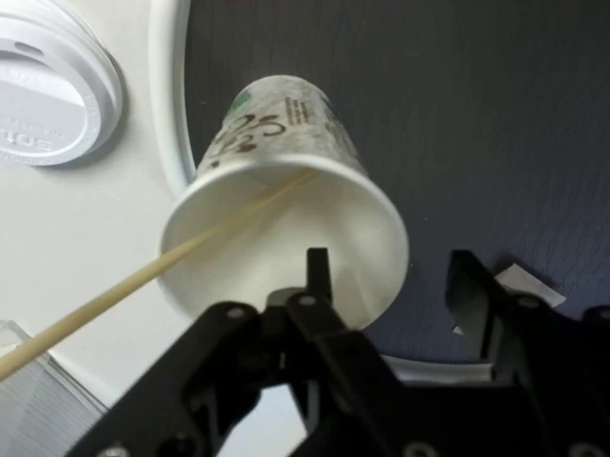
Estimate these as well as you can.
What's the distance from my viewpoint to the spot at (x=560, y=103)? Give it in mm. 255mm
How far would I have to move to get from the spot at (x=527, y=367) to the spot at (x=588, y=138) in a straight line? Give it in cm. 22.7cm
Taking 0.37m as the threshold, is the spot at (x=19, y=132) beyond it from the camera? no
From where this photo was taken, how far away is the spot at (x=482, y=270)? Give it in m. 0.149m
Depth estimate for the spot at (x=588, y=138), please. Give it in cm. 26.9cm
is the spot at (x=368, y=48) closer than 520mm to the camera yes
